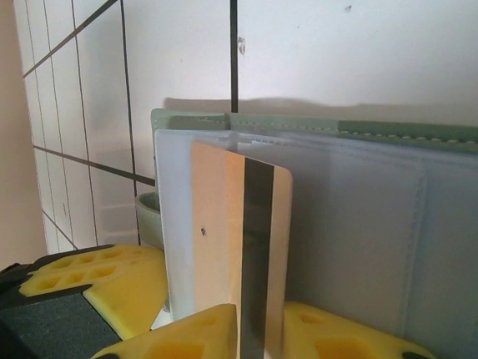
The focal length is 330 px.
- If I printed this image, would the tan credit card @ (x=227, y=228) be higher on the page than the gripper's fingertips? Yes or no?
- Yes.
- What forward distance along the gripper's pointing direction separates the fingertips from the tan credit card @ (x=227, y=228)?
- About 0.6 inches.
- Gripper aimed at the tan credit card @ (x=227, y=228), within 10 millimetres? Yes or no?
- no
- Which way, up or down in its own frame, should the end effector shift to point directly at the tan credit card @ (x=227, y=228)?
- Up.
